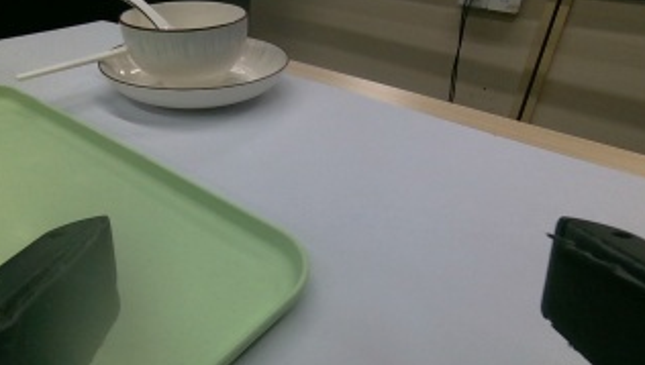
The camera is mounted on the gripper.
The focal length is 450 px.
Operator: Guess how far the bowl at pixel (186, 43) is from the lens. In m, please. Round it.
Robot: 0.36m
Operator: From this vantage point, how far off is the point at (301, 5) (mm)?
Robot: 1755mm
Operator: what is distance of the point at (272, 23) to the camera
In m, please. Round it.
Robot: 1.86m
